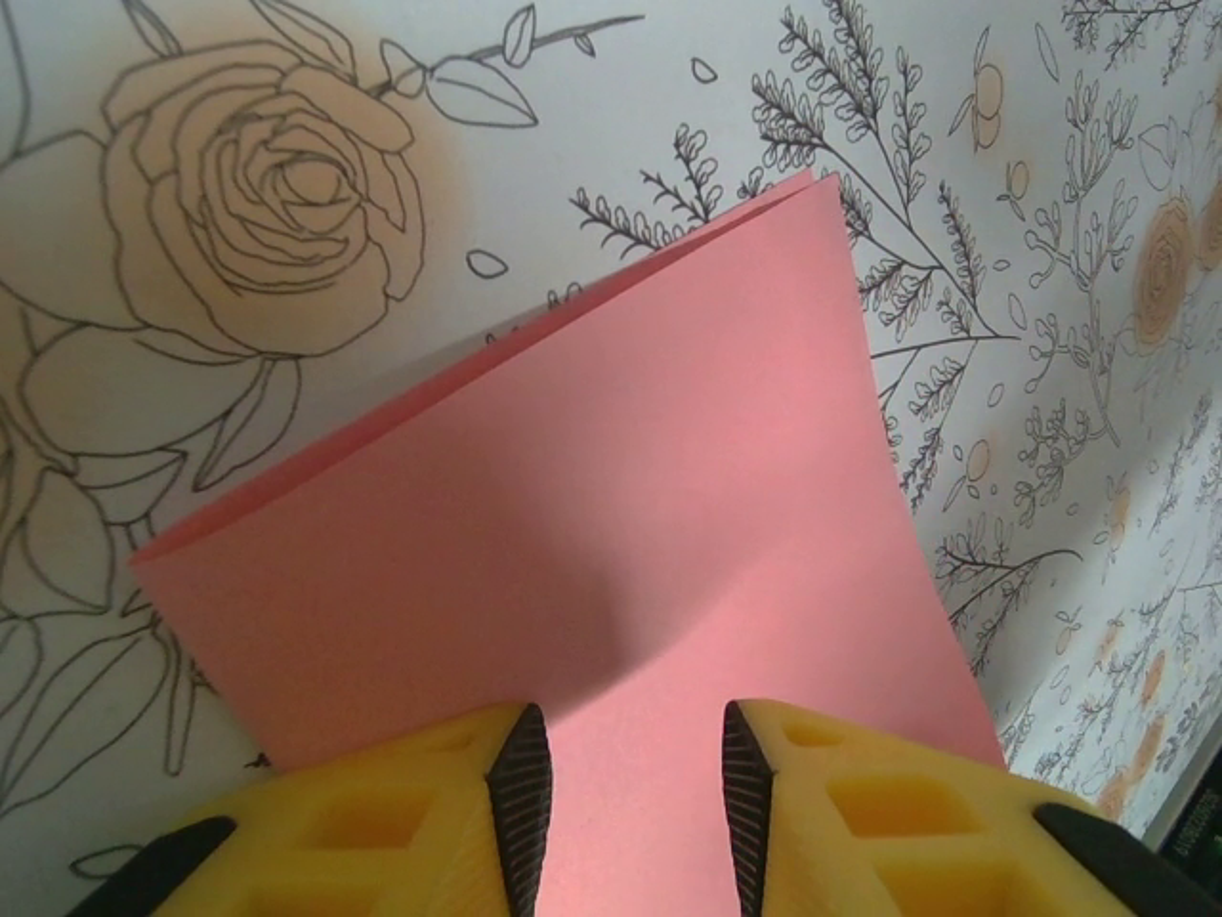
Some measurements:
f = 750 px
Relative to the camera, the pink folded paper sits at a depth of 9.8 cm.
